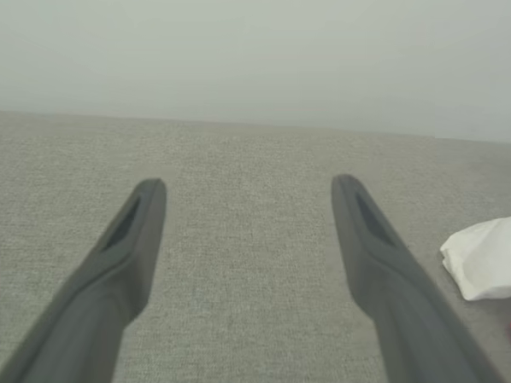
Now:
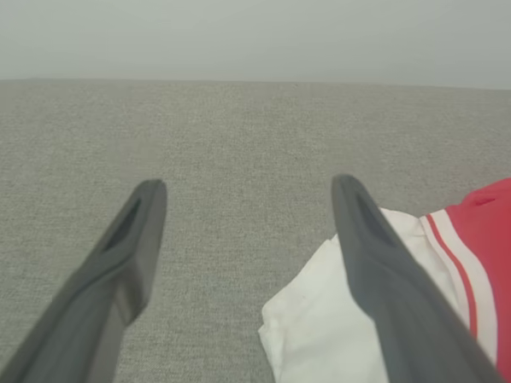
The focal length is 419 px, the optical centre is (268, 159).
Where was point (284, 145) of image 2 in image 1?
[225, 197]
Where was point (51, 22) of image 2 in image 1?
out of view
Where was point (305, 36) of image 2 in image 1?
[260, 75]
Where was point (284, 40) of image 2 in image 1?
[239, 78]
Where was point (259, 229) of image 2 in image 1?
[184, 302]
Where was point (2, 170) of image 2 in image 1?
out of view
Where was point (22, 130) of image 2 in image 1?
out of view
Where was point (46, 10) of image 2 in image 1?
out of view
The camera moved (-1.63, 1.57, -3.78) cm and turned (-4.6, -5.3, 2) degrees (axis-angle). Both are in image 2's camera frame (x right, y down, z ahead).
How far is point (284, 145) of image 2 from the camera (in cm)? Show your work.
Match in image 1: (225, 197)
Lens distortion: small
Without the rotation = (225, 197) rotated by (4.6, 5.3, -2) degrees = (265, 164)
Parallax in x = 265 − 284 = -19 px
Pixels from centre = 265 − 268 = -3 px
Depth = (focal length × move right − pixels from centre × move ahead) ÷ parallax = (419 × (-1.63) − (-3) × (-3.78)) ÷ (-19) = (-682.97 − 11.34) ÷ (-19) = -694.31 ÷ (-19) = 36.5 cm
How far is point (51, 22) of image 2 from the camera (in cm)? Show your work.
Match in image 1: out of view, so can't triangulate
Depth ≈ 60.3 cm
